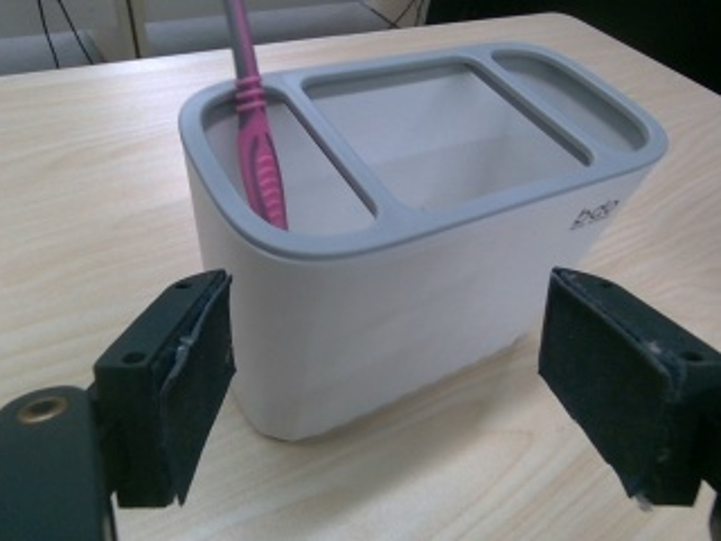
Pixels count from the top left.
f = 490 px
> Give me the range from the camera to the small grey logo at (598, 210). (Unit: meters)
0.158 m
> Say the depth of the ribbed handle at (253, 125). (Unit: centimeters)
14.6 cm
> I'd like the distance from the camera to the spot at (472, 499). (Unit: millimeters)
188 mm
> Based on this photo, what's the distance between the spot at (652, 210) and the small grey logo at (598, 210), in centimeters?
21.7 cm
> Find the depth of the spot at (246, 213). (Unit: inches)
4.3 in
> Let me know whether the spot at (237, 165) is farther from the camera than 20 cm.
no
